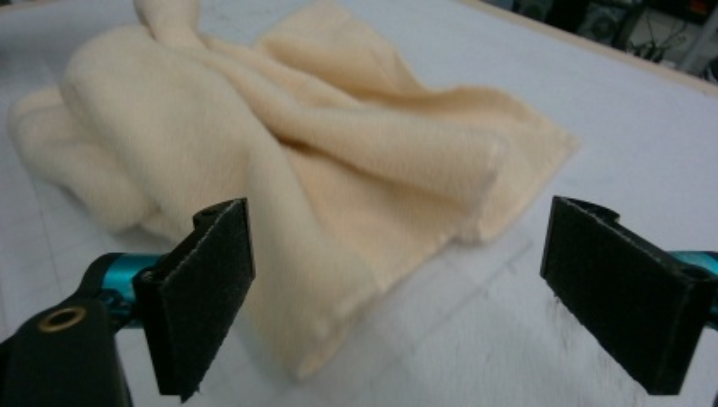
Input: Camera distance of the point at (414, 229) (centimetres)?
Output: 20.2 cm
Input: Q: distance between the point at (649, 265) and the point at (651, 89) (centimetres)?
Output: 34.9 cm
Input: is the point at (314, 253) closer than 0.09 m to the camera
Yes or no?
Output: no
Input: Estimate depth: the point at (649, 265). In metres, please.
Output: 0.069 m
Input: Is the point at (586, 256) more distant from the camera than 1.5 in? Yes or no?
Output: yes
